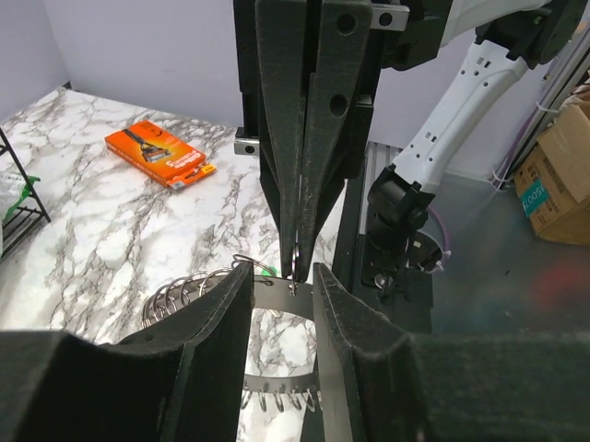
Operator: Tell me by how much pixel x=568, y=191 is farther from the camera than pixel x=298, y=87.
1) 28.8 cm 2) 46.1 cm
Robot: 2)
Operator: How far off is pixel x=330, y=160 from whoever took this picture?
1) 16.5 cm 2) 29.8 cm 3) 5.1 cm 4) 9.2 cm
Robot: 1)
Operator: So how far is pixel x=524, y=30 from pixel x=0, y=204?
1) 95.4 cm 2) 191.1 cm 3) 67.4 cm 4) 135.0 cm
Robot: 3)
